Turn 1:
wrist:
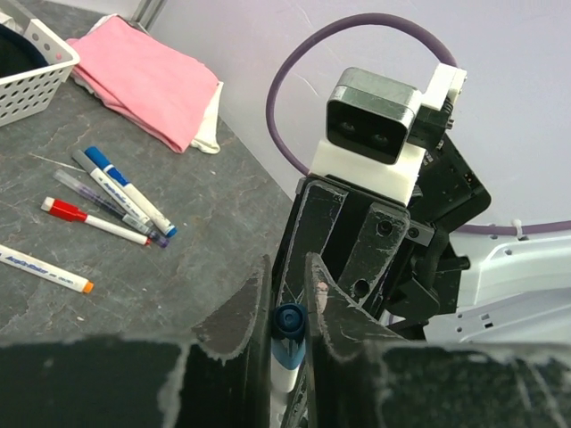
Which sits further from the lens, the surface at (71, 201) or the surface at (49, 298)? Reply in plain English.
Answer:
The surface at (71, 201) is the farther one.
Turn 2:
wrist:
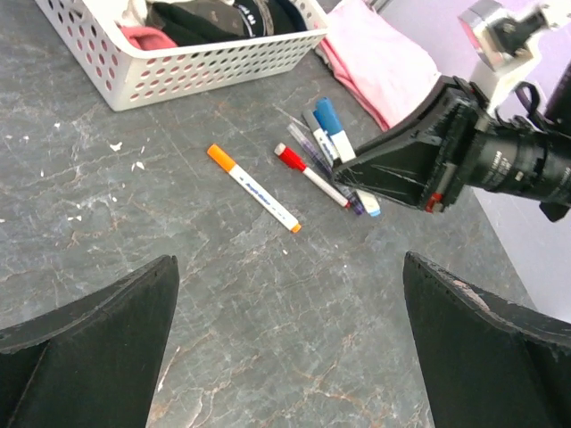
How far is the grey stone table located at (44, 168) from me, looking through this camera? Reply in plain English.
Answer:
0.296 m or so.
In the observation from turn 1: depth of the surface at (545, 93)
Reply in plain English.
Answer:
I'd estimate 0.573 m.
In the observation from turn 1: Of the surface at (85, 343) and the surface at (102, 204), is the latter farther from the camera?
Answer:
yes
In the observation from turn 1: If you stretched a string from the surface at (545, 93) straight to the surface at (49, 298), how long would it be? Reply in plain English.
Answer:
Roughly 0.696 m.
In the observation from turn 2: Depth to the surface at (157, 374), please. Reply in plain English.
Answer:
The camera is 0.125 m from the surface at (157, 374).
